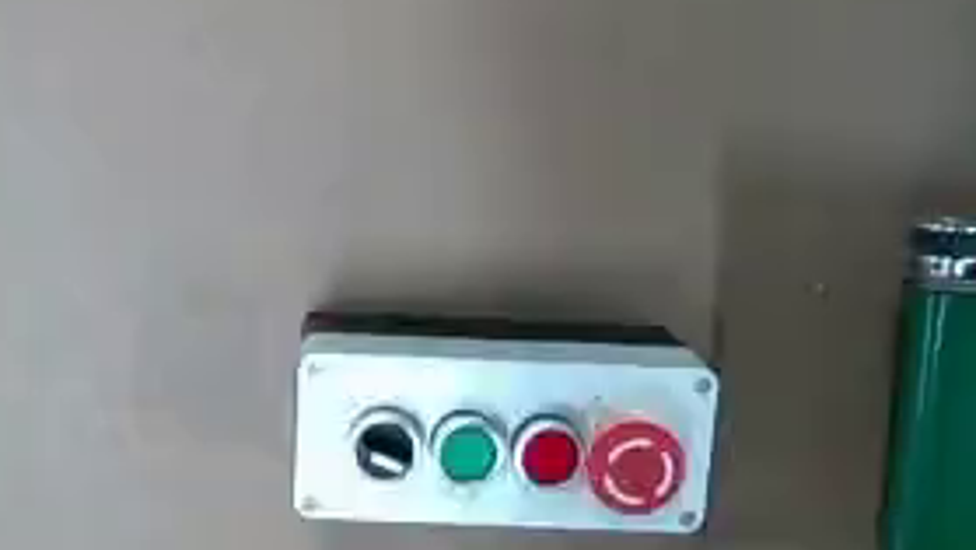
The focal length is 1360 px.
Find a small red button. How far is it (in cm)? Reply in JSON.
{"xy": [641, 464], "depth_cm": 53.9}
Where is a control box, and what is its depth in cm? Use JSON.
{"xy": [432, 422], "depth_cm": 55.1}
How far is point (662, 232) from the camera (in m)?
0.60
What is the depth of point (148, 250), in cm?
60.9
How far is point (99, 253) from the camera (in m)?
0.61
